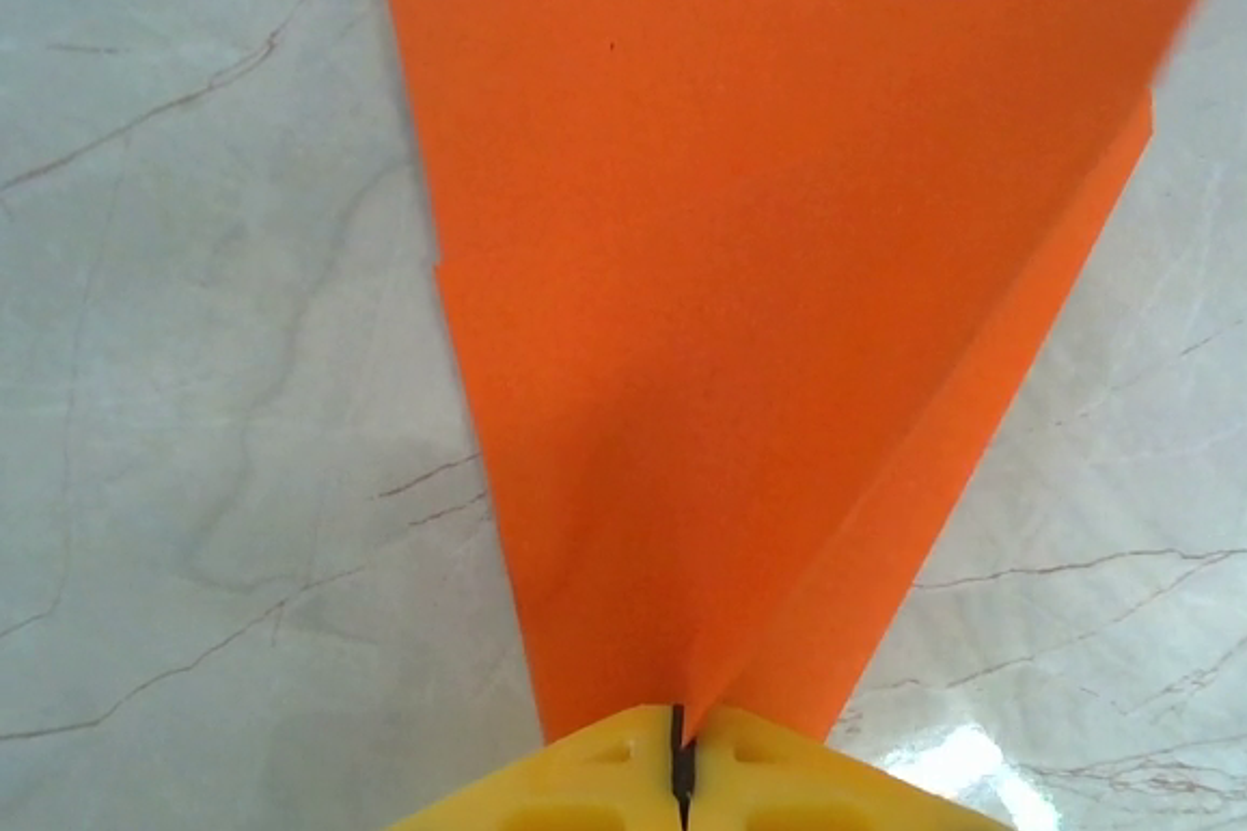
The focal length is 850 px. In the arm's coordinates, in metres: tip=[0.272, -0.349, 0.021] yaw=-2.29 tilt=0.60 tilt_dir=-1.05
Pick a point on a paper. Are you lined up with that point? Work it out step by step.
Paper: pixel (734, 283)
Spot straight below the gripper: (678, 749)
Offset right in the picture ~ 0.007 m
Offset up in the picture ~ 0.054 m
Picture right, in the arm's axes = (cos(yaw), sin(yaw)) = (cos(-2.29), sin(-2.29)) = (-0.659, -0.752)
Picture up, in the arm's axes = (-sin(yaw), cos(yaw)) = (0.752, -0.659)
Move = offset right * picture right + offset up * picture up = 0.007 * (-0.659, -0.752) + 0.054 * (0.752, -0.659) = (0.036, -0.041) m
Target = tip + move = (0.272, -0.349) + (0.036, -0.041) = (0.308, -0.390) m
Distance to move = sqrt(0.036**2 + (-0.041)**2) = 0.055 m
Lined up (within 0.02 m)? 0.055 >= 0.02, so no
